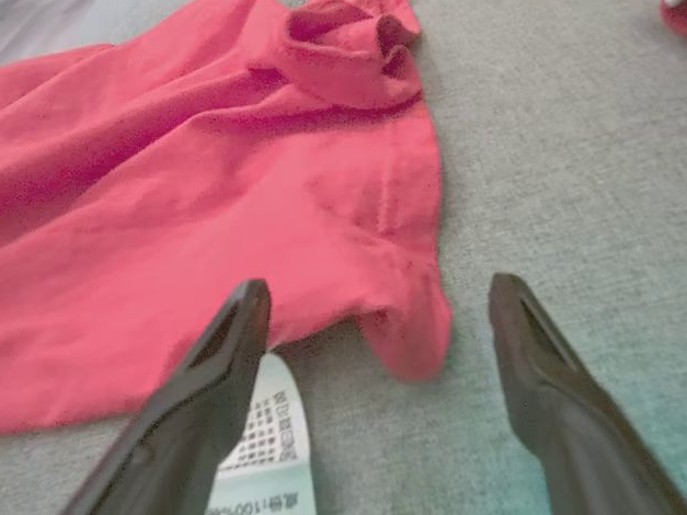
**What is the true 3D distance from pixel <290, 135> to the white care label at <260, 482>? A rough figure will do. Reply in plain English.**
Around 5 inches.

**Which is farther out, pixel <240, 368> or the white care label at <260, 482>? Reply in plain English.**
I think the white care label at <260, 482>.

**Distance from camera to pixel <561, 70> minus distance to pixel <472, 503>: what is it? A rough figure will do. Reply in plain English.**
3 inches farther.

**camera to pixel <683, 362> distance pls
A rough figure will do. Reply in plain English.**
4 inches, roughly.

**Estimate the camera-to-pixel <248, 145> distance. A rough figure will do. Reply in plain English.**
Roughly 7 inches from the viewpoint.

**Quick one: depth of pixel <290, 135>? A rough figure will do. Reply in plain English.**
About 7 inches.

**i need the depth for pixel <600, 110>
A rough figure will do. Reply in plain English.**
I'd estimate 6 inches.

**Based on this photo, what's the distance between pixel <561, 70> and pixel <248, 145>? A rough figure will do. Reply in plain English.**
Estimated: 4 inches.

